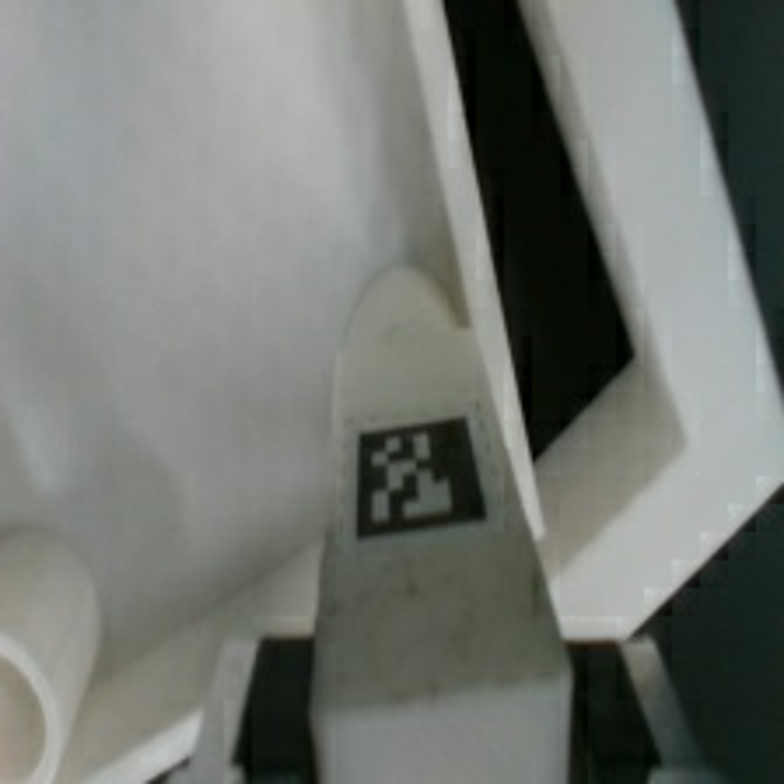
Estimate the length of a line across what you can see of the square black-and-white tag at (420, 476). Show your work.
Physical size ≈ 1.8 cm
Edge pixels: (358, 485), (473, 469)
Size in the image = √((473 - 358)² + (485 - 469)²) = 116 px
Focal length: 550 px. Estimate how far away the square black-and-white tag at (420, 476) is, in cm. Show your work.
Distance from the camera = focal length × physical size / size in the image = 550 × 1.8 / 116 = 8.5 cm
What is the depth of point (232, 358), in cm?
14.8
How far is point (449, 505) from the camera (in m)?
0.081
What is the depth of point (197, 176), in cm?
13.7
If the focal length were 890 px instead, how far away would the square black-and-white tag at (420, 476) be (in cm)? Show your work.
Distance from the camera = focal length × physical size / size in the image = 890 × 1.8 / 116 = 13.8 cm
